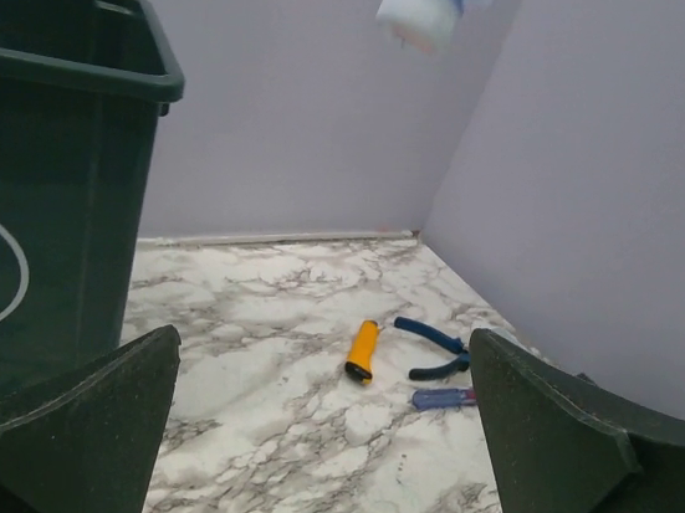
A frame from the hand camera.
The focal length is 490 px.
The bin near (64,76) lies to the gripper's left.
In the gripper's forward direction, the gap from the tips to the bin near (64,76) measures 18 centimeters.
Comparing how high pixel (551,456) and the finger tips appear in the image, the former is lower.
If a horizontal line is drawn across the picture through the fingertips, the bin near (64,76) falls above it.
